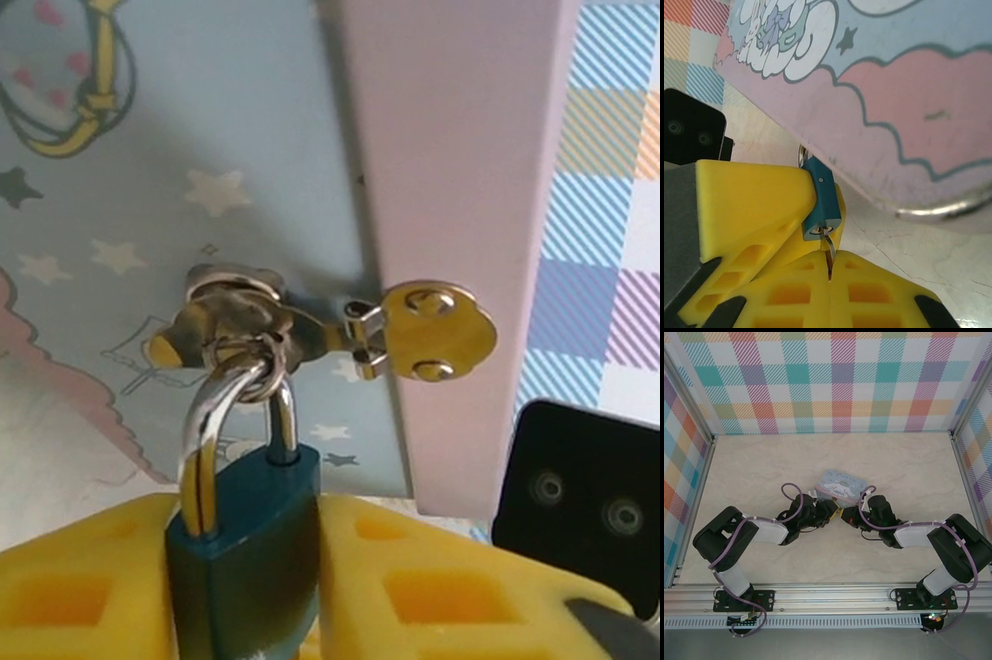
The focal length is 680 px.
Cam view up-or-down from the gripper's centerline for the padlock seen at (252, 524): up
